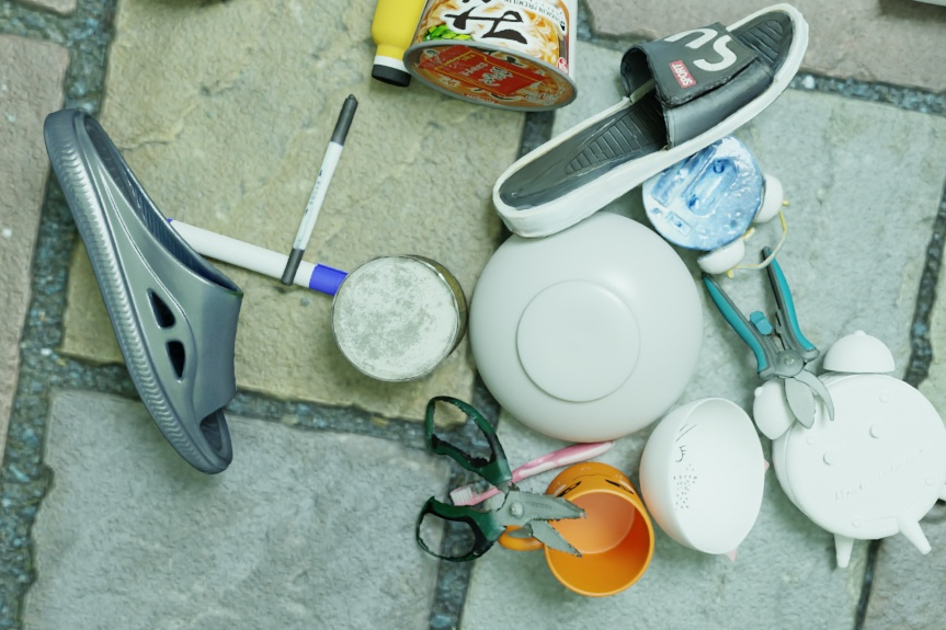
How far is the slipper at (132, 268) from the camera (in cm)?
70.8
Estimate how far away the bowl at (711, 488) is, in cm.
75.3
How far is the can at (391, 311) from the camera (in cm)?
73.7
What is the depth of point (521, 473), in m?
0.770
